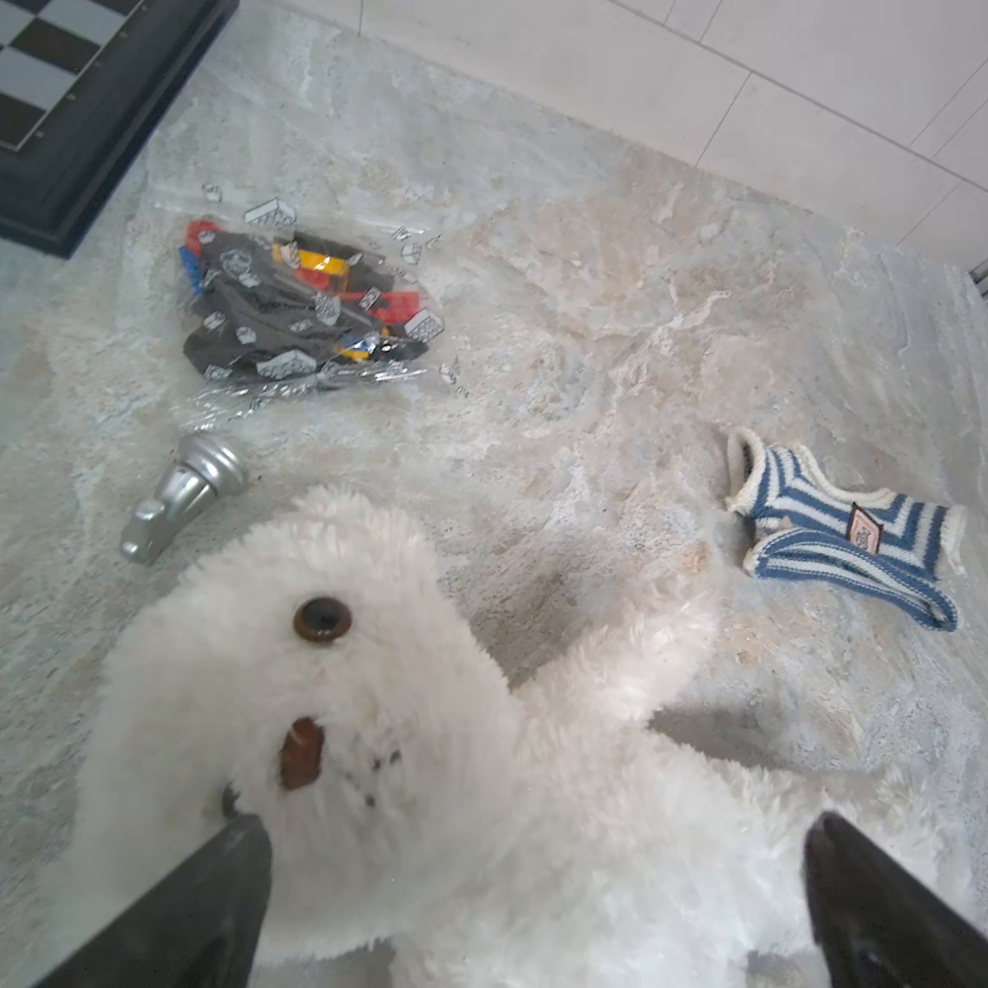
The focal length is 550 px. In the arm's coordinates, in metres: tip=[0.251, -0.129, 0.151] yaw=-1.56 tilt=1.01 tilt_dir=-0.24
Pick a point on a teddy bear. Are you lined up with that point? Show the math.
Teddy bear: at (492, 828)
Spot straight below the gripper: (385, 845)
Offset right in the image: about 0.016 m
Offset up in the image: about 0.004 m
Image right, in the arm's axes = (cos(yaw), sin(yaw)) = (cos(-1.56), sin(-1.56)) = (0.011, -1.000)
Image up, in the arm's axes = (-sin(yaw), cos(yaw)) = (1.000, 0.011)
Move = offset right * image right + offset up * image up = 0.016 * (0.011, -1.000) + 0.004 * (1.000, 0.011) = (0.004, -0.016) m
New position = tip + move = (0.251, -0.129) + (0.004, -0.016) = (0.255, -0.145) m
Length of the move = sqrt(0.004^2 + (-0.016)^2) = 0.016 m
Lined up (within 0.02 m)? 0.016 < 0.02, so yes
